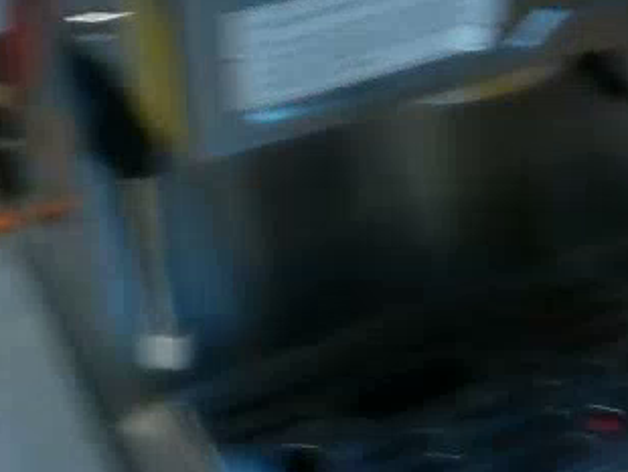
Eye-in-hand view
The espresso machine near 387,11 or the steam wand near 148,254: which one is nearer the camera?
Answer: The espresso machine
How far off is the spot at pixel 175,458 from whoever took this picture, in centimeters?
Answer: 45.1 centimeters
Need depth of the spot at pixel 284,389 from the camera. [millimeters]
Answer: 472 millimeters
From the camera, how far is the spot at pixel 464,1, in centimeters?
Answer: 30.2 centimeters
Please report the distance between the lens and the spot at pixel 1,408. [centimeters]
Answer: 48.3 centimeters
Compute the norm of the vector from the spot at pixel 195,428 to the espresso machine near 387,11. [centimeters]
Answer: 21.5 centimeters
